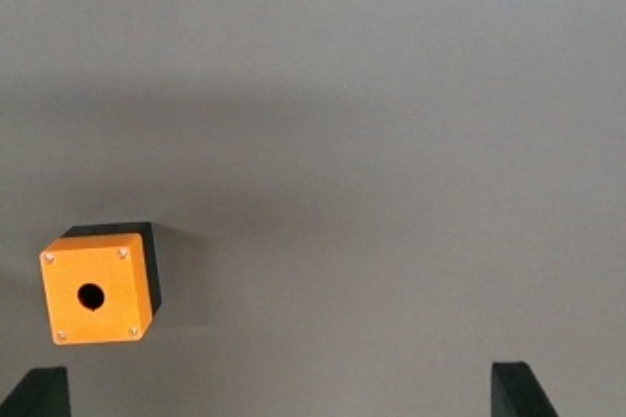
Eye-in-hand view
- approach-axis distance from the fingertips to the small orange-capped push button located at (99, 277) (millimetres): 376
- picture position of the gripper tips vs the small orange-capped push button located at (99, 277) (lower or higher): lower
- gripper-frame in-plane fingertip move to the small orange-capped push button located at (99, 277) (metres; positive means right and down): -0.16, 0.11
